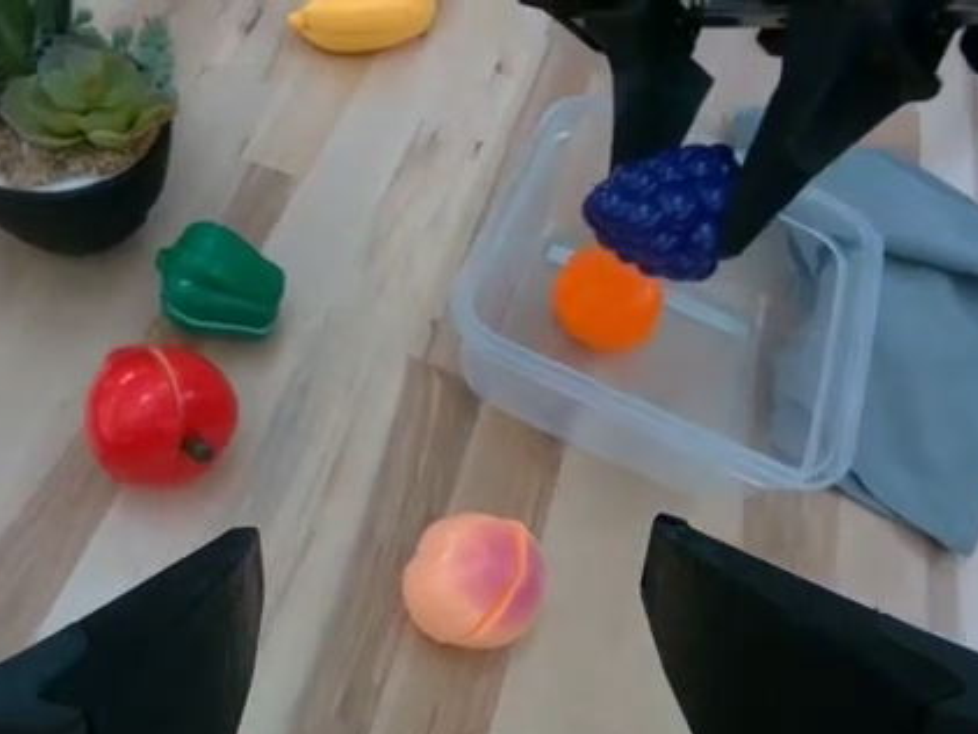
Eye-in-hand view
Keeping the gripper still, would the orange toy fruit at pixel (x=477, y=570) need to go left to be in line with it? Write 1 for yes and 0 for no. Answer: 1
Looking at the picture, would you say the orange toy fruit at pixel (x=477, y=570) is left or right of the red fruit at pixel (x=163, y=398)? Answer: right
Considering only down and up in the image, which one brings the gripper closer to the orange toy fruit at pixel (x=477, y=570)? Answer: down
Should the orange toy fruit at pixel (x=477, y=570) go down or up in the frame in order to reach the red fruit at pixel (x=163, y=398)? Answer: up
